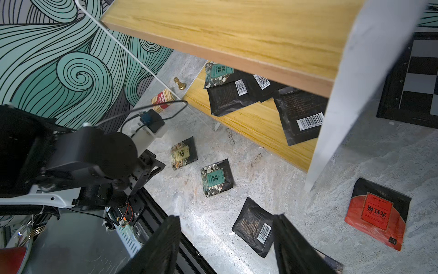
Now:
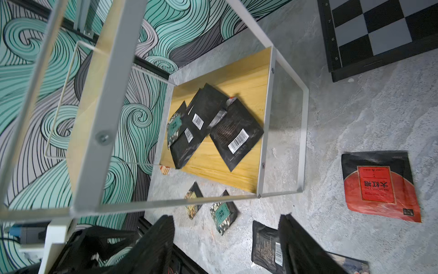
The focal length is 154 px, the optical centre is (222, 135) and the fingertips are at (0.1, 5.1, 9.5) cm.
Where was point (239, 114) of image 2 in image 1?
[321, 98]
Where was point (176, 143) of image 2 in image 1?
[220, 88]
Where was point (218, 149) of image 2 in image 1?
[282, 119]
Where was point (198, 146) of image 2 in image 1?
[250, 104]
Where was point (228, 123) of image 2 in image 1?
[305, 99]
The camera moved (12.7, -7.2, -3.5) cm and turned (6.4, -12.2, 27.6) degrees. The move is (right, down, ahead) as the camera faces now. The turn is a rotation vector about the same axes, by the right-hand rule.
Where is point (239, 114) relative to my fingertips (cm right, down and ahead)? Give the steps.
Match in image 1: (321, 98)
Lens distortion: small
Corrected for the turn = (321, 98) rotated by (-6.4, 12.2, -27.6) degrees = (338, 56)
Parallax in x = 338 - 239 = 99 px
Pixels from centre = 338 - 222 = 116 px
Depth = (focal length * move right - pixels from centre * move ahead) / parallax = (154 * 12.7 - 116 * (-3.5)) / 99 = (1955.8 - (-406)) / 99 = 2361.8 / 99 = 23.9 cm
Right of the camera ≈ 2.6 cm
Down from the camera ≈ -2.9 cm
Offset = (right, down, depth) - fingertips = (2.6, -2.9, 23.9) - (0.1, 5.1, 9.5) = (2.5, -8.0, 14.4) cm
Between the fingers? no
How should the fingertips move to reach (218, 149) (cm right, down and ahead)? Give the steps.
Match in image 1: (282, 119)
Lens distortion: small
Corrected for the turn = (282, 119) rotated by (-6.4, 12.2, -27.6) degrees = (309, 98)
Parallax in x = 309 - 218 = 91 px
Pixels from centre = 309 - 222 = 87 px
Depth = (focal length * move right - pixels from centre * move ahead) / parallax = (154 * 12.7 - 87 * (-3.5)) / 91 = (1955.8 - (-304.5)) / 91 = 2260.3 / 91 = 24.8 cm
Right of the camera = (x - centre x) * depth / focal length = (218 - 222) * 24.8 / 154 = -0.6 cm
Down from the camera = (y - centre y) * depth / focal length = (149 - 135) * 24.8 / 154 = 2.3 cm
Offset = (right, down, depth) - fingertips = (-0.6, 2.3, 24.8) - (0.1, 5.1, 9.5) = (-0.7, -2.8, 15.3) cm
Between the fingers? no
